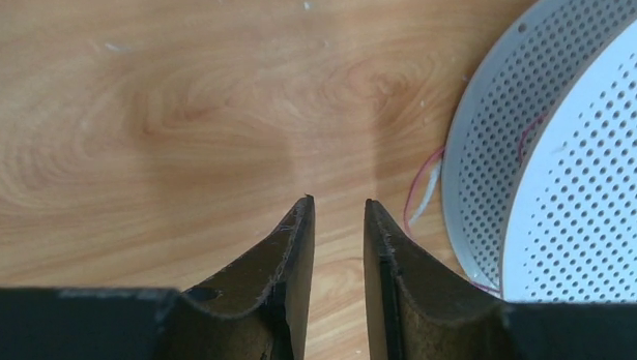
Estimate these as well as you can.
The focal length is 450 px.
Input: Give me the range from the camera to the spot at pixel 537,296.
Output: Roughly 163 mm
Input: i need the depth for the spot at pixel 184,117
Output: Roughly 163 mm
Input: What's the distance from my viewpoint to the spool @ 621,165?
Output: Roughly 146 mm
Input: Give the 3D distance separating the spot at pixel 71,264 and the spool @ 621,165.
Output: Roughly 194 mm
